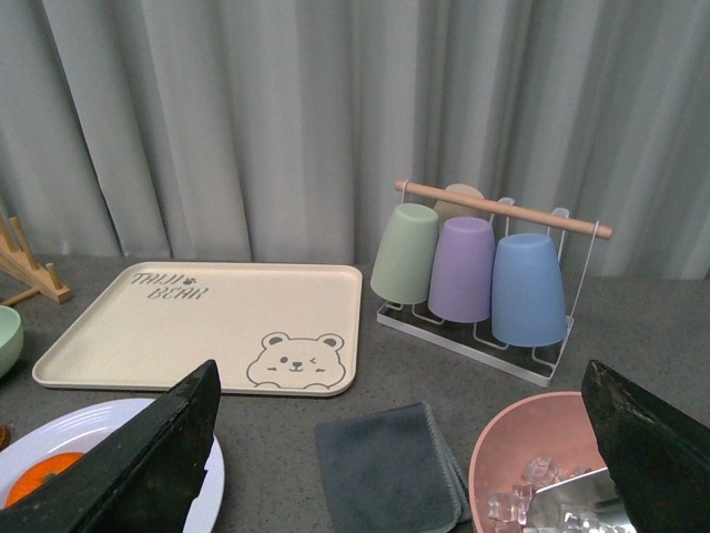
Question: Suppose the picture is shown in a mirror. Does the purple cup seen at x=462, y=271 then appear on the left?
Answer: Yes.

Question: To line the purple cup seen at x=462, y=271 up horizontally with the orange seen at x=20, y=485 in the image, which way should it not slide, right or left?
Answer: Right.

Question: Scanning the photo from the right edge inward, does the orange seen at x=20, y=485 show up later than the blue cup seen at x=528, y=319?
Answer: Yes.

